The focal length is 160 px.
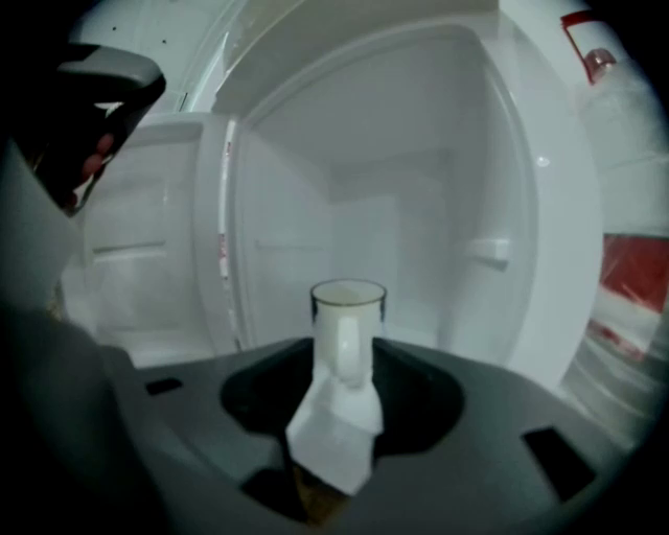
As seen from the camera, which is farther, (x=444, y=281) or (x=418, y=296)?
(x=418, y=296)

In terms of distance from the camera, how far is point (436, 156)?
0.170 m

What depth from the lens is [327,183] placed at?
0.863 feet

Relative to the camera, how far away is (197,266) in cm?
15.0

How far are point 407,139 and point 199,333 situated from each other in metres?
0.381

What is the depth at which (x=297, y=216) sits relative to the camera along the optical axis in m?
0.221

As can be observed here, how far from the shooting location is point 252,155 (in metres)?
0.154

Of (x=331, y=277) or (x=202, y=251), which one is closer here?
(x=202, y=251)

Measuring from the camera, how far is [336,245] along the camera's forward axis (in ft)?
0.927

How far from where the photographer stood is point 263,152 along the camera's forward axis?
16.4cm

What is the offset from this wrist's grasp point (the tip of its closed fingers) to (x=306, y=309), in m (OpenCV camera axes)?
(-0.043, 0.021, 0.143)

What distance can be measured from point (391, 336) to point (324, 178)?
0.973 ft

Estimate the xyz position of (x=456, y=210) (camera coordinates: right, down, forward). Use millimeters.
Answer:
(153, -70, 168)

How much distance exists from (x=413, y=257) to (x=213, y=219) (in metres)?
0.265

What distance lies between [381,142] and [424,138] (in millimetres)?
61

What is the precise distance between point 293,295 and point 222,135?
239mm

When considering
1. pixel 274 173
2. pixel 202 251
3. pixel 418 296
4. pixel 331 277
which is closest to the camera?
pixel 202 251

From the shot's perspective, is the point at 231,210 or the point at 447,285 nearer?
the point at 231,210

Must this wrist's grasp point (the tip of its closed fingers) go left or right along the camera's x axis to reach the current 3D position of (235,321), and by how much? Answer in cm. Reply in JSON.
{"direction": "left", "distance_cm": 12.7}

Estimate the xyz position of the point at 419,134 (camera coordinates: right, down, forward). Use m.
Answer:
(0.111, -0.175, 0.161)

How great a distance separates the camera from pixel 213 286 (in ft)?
0.536

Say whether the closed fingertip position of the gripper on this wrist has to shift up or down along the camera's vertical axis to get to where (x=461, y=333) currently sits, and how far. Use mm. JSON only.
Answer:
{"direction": "down", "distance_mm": 44}

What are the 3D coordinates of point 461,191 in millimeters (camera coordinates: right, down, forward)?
(158, -93, 159)

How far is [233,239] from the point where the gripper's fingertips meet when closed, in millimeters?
148

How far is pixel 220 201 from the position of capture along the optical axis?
15.5 centimetres

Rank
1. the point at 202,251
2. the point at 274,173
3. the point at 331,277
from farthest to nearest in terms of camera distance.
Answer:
the point at 331,277 → the point at 274,173 → the point at 202,251

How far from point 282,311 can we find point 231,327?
74 mm
